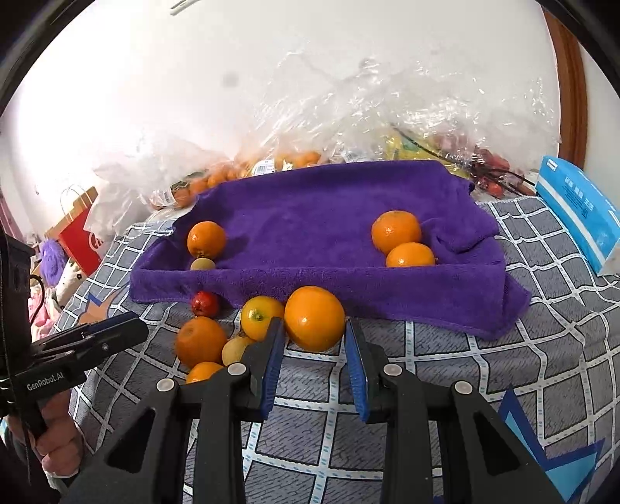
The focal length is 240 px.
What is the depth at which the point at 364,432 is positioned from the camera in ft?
0.335

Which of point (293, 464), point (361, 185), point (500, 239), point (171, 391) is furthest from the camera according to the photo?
point (361, 185)

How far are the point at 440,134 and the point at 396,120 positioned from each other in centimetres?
6.9

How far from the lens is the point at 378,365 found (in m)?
0.082

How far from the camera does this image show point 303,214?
280 millimetres

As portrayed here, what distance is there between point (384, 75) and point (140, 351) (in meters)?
0.509

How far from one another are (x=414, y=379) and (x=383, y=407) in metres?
0.016

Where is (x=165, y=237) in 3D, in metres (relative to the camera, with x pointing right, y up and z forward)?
(-0.175, 0.032, 0.241)

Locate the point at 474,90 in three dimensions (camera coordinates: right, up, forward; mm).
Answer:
(208, 225, 195)

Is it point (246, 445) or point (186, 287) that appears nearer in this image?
point (246, 445)

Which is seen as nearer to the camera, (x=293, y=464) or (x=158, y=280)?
(x=293, y=464)

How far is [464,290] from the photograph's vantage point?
0.126 m

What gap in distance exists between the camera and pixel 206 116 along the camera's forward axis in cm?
41.5

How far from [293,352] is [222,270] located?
0.266ft

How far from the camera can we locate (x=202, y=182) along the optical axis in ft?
1.383

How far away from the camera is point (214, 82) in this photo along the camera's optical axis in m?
0.360

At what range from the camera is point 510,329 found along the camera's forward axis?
11.7 centimetres

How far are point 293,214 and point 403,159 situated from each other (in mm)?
172

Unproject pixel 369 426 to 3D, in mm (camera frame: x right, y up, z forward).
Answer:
(29, -87, 104)

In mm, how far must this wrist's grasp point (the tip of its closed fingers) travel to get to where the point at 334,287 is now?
33

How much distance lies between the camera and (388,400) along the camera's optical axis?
0.221 feet

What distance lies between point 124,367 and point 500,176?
0.487 meters

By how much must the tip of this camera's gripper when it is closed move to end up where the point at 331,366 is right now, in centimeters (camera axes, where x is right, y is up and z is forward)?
(0.9, -2.6, 0.7)

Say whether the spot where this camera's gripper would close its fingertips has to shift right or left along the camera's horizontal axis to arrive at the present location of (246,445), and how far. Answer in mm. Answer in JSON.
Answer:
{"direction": "left", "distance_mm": 40}

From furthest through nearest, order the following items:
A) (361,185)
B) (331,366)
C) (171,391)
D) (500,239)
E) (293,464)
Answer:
(361,185) > (500,239) > (331,366) > (293,464) > (171,391)

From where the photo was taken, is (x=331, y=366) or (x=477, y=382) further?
(x=331, y=366)

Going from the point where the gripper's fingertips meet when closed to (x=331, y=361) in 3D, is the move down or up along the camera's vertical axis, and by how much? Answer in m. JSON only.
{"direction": "down", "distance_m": 0.024}
